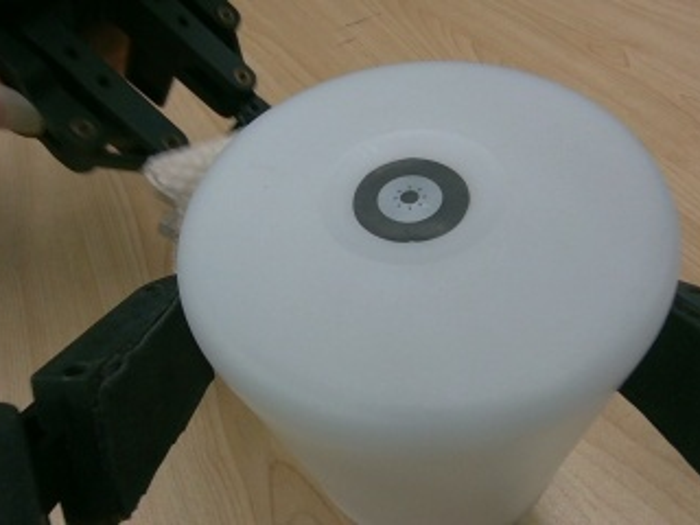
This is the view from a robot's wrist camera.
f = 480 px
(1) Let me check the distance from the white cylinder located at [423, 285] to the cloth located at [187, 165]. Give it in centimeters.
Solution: 9.3
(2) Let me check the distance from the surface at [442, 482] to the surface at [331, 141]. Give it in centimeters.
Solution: 5.4
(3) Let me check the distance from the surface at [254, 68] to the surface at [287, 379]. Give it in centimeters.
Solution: 33.1
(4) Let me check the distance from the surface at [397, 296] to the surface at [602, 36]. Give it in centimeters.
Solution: 32.5
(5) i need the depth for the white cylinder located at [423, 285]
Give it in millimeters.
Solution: 60
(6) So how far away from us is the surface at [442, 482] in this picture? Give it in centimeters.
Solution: 6.4
